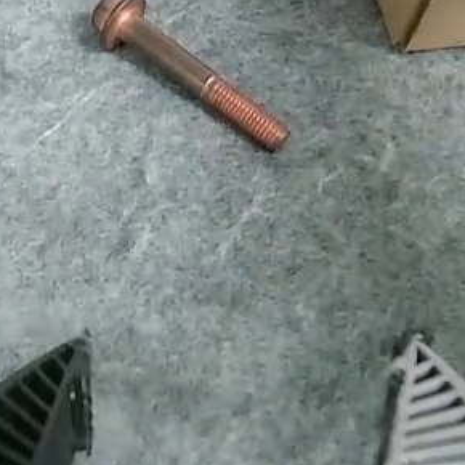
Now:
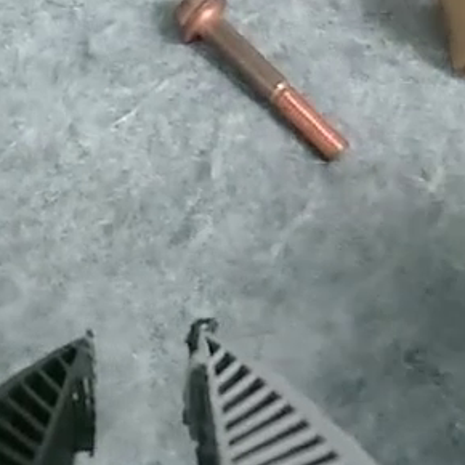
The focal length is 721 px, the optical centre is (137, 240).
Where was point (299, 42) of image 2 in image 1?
[227, 36]
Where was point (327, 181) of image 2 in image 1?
[272, 173]
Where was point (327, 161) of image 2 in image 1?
[270, 152]
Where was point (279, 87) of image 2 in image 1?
[209, 81]
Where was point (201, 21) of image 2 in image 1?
[120, 24]
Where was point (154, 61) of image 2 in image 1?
[78, 72]
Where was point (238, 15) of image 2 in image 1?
[161, 16]
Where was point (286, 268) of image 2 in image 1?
[238, 268]
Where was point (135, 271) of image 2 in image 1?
[73, 291]
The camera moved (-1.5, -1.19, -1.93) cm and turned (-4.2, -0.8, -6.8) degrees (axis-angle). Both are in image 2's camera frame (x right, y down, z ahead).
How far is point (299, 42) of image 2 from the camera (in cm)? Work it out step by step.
In image 1: (227, 36)
Lens distortion: small
With the camera's turn undone = (227, 36) rotated by (4.2, 0.8, 6.8) degrees = (267, -10)
Disparity in y = -10 - 42 = -52 px
Pixels from centre = -10 - 240 = -250 px
Depth = (focal length · move down - pixels from centre · move ahead) / disparity = (721 · (-1.19) - (-250) · (-1.93)) / (-52) = (-857.99 - 482.5) / (-52) = -1340.49 / (-52) = 25.8 cm
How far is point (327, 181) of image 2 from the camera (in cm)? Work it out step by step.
In image 1: (272, 173)
Lens distortion: small
With the camera's turn undone = (272, 173) rotated by (4.2, 0.8, 6.8) degrees = (294, 136)
Disparity in y = 136 - 181 = -45 px
Pixels from centre = 136 - 240 = -104 px
Depth = (focal length · move down - pixels from centre · move ahead) / disparity = (721 · (-1.19) - (-104) · (-1.93)) / (-45) = (-857.99 - 200.72) / (-45) = -1058.71 / (-45) = 23.5 cm
